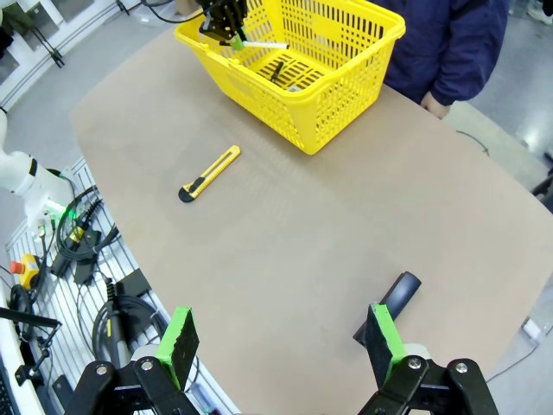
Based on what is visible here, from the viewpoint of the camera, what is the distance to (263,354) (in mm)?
432

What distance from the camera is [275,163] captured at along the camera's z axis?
0.559 meters

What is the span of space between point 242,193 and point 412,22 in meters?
0.503

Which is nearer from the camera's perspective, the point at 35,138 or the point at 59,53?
the point at 35,138

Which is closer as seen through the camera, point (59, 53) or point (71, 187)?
point (71, 187)

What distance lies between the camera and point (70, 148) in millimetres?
2106

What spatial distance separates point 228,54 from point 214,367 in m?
0.598

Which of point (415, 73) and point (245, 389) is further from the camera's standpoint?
point (415, 73)

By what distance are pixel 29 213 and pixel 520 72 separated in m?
2.839

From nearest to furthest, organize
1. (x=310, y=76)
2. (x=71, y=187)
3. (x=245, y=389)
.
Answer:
(x=245, y=389) → (x=310, y=76) → (x=71, y=187)

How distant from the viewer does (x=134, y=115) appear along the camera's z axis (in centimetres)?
70.6

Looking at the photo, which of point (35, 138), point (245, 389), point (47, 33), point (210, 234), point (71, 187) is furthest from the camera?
point (47, 33)

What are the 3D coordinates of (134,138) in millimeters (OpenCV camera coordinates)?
(-333, -179, 669)

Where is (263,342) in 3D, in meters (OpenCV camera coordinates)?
(-0.021, 0.188, 0.440)

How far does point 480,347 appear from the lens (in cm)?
36.7

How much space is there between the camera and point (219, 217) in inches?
21.19

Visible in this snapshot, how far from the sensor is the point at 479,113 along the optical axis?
153.8 centimetres

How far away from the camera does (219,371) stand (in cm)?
43.3

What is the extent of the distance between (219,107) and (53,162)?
224.9 cm

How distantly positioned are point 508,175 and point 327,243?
35.9cm

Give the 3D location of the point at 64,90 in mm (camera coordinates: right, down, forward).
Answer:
(-2197, -1290, 2542)

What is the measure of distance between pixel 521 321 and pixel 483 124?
5.145 feet

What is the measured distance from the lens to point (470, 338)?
1.239 ft
